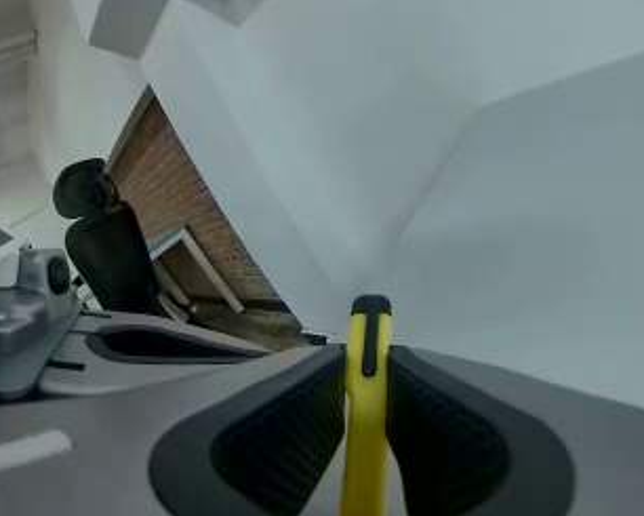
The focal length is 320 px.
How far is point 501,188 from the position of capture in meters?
0.303

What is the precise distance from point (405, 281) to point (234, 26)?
104.2 centimetres

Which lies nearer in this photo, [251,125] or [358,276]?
[251,125]

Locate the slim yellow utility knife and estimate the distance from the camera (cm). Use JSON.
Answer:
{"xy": [363, 481], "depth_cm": 10.0}

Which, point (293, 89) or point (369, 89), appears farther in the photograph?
point (293, 89)

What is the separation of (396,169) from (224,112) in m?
0.561

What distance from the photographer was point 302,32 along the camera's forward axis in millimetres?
770

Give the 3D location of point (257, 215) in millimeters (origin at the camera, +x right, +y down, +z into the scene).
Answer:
(-231, -146, 1139)

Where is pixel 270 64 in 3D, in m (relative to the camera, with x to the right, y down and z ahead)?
(-0.185, -0.607, 0.902)

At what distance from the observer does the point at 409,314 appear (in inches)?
9.49

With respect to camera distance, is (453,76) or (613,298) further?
(453,76)

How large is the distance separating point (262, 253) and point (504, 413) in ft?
4.138

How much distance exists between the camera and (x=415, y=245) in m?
0.317

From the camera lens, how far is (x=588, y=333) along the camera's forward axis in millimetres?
134

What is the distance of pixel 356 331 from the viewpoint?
0.410ft

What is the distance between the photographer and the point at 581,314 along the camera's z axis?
0.474 ft

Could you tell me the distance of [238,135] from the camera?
93.7cm

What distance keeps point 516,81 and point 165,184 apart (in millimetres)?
1983
